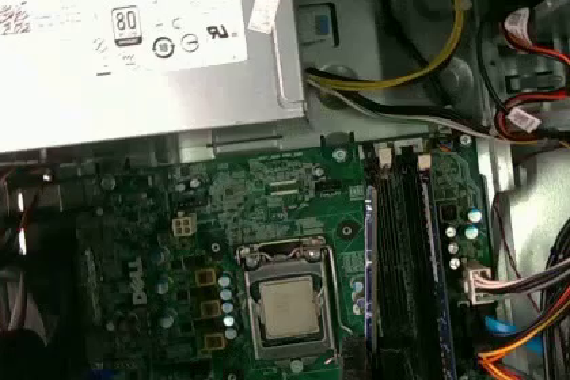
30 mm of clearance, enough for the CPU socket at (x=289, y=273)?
nope
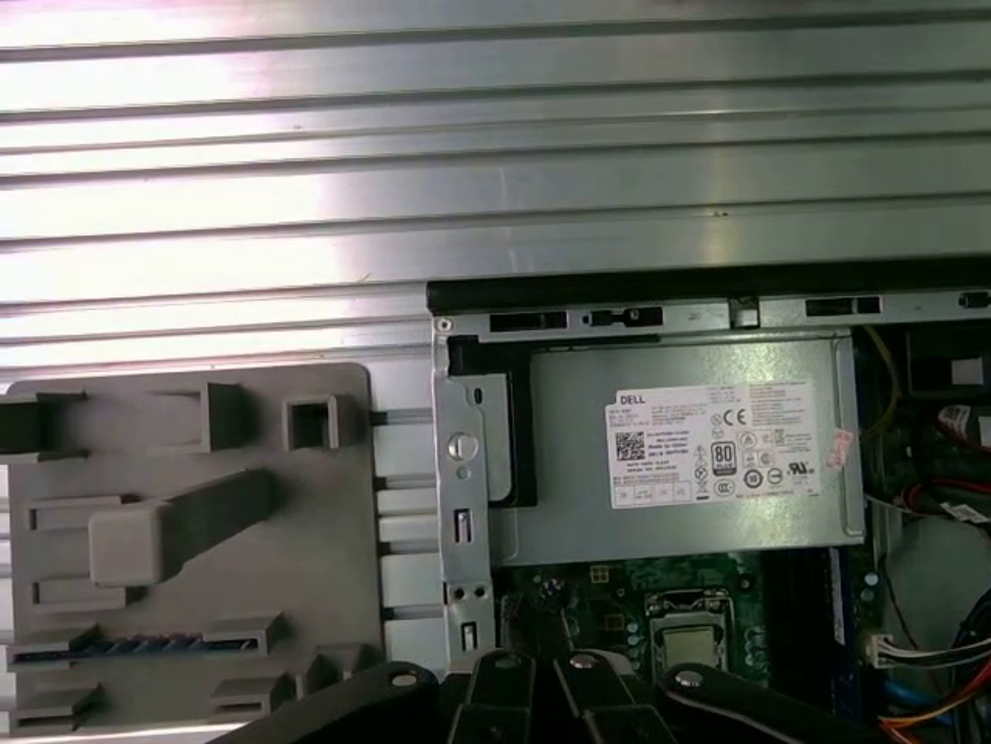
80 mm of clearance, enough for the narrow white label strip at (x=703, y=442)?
yep
